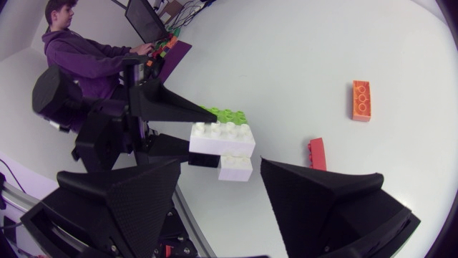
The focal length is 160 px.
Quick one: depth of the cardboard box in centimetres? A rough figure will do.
166 cm
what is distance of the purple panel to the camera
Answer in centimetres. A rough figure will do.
72 cm
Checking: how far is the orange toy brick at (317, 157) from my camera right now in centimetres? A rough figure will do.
19 cm
